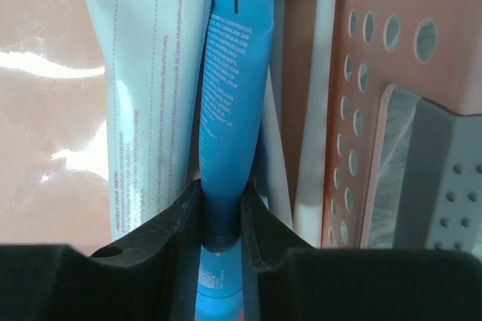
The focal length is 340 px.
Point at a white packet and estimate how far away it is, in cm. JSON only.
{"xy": [148, 99], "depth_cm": 12.4}
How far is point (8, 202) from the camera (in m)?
0.18
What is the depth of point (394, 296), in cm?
3.0
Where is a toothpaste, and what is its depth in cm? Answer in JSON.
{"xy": [234, 76], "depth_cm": 10.5}
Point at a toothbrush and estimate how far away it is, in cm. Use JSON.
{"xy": [319, 115], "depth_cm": 13.2}
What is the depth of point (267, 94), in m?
0.12
